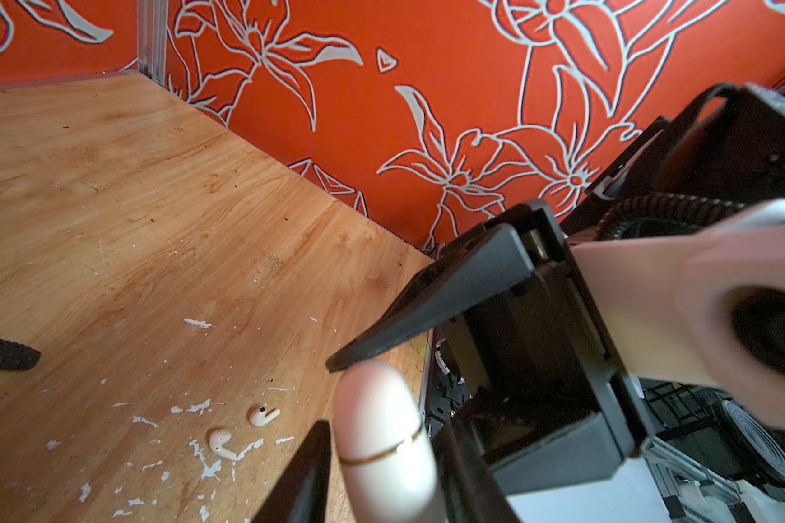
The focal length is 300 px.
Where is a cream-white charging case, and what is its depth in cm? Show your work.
Pixel: (384, 450)
Edge pixels: (341, 468), (430, 444)
Size in pixels = sqrt((430 - 341)^2 + (468 - 444)^2) = 92 px
Physical size ≈ 2.1 cm
Depth = focal length * physical size / size in pixels = 300 * 2.1 / 92 = 6.8 cm
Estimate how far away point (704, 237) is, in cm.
7.6
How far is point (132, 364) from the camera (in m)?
0.29
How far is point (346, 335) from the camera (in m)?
0.44
